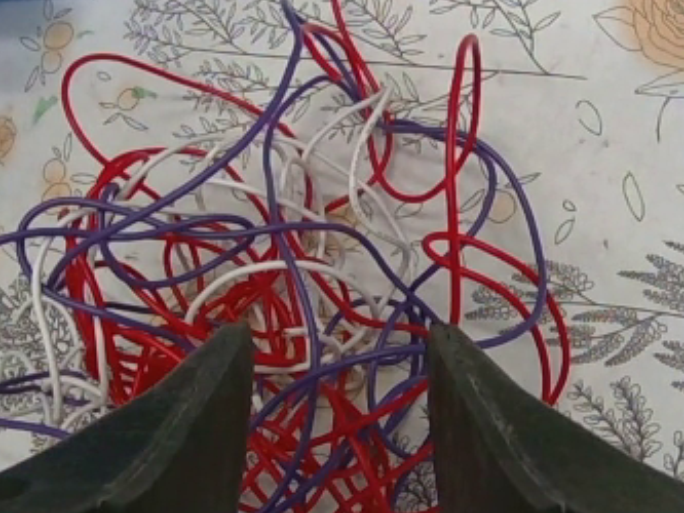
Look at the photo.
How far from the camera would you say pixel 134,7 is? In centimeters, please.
27.8 cm
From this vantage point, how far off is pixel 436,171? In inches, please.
9.0 in
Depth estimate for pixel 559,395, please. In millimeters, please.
206 mm
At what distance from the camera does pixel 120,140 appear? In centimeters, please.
27.0 cm
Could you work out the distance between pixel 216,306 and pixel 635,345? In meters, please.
0.115 m
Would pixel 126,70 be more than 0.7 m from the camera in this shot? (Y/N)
N
